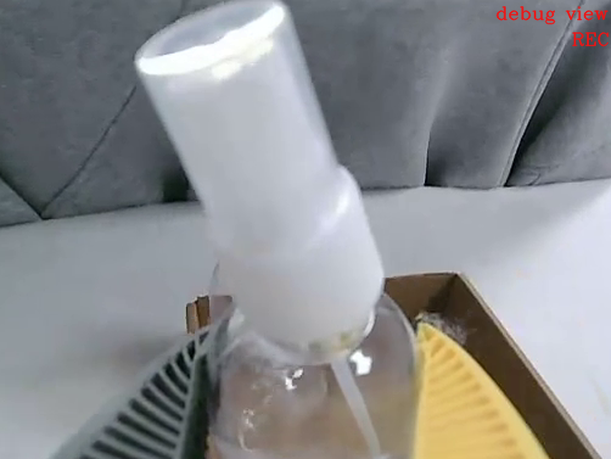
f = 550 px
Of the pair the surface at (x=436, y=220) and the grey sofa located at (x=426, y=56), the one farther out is the surface at (x=436, y=220).
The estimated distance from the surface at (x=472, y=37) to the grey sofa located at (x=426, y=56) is 0.033 meters.
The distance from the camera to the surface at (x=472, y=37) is 0.391 meters.
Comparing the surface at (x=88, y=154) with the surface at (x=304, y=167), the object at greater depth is the surface at (x=88, y=154).
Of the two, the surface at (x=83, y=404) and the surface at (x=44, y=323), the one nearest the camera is the surface at (x=83, y=404).
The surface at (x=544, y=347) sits 0.357 meters from the camera.
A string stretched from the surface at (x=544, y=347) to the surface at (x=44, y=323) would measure 0.318 meters.
